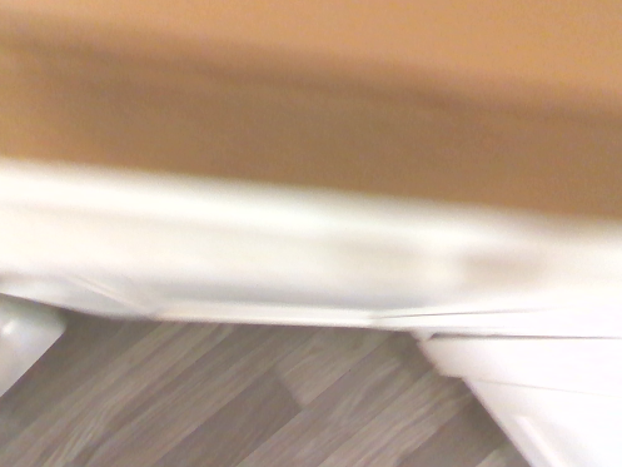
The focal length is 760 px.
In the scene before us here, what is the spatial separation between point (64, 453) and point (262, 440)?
235 mm

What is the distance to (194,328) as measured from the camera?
94.0cm

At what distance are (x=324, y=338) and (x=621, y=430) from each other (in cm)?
39.9

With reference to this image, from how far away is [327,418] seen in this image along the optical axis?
0.958 metres

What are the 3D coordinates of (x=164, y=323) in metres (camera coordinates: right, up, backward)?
(-0.180, -0.111, -0.932)

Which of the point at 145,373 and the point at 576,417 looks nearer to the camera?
the point at 576,417

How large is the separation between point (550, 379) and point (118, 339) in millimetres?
501

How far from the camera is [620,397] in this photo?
60.8 centimetres

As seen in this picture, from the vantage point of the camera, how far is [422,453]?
0.972m

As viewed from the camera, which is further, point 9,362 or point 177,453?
point 177,453

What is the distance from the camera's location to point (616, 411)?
0.631 m

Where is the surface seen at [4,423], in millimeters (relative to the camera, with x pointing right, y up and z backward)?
(-361, -224, -895)

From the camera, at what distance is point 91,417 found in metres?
0.912

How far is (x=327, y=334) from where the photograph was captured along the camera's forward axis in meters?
0.968

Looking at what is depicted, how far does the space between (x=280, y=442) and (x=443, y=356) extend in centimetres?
22.7

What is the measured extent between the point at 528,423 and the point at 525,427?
10 millimetres

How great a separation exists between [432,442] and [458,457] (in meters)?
0.038

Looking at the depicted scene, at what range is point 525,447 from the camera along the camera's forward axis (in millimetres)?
901

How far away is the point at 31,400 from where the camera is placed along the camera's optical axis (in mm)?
902

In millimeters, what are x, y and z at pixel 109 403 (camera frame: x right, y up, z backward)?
(-243, -205, -916)

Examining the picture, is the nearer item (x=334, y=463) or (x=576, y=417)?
(x=576, y=417)
